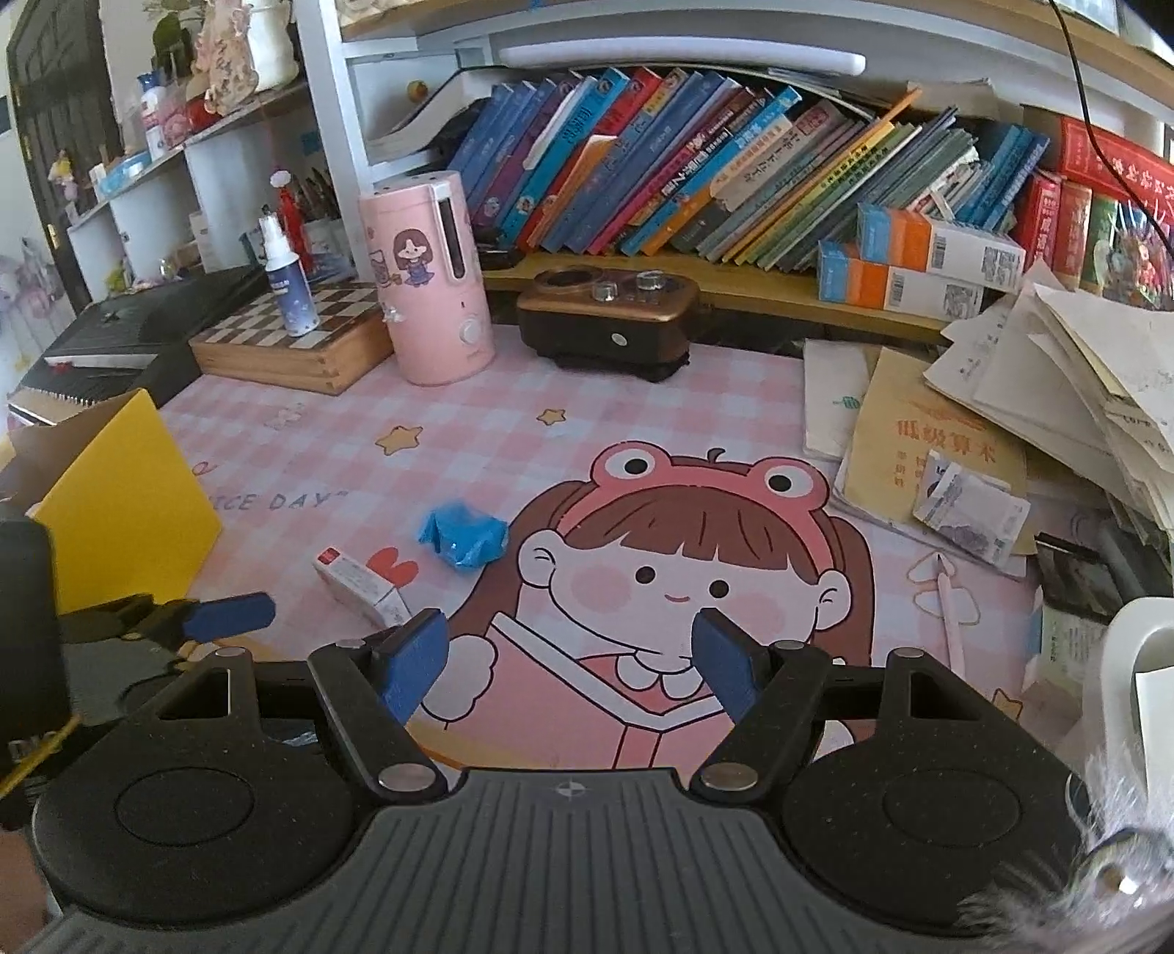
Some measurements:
Is the width of the blue wrapper small enough for fingers that open to 2 inches? Answer yes or no.
yes
Toward which side of the image, left or right, must the white box at (x=359, y=585) move to be horizontally centred?
right
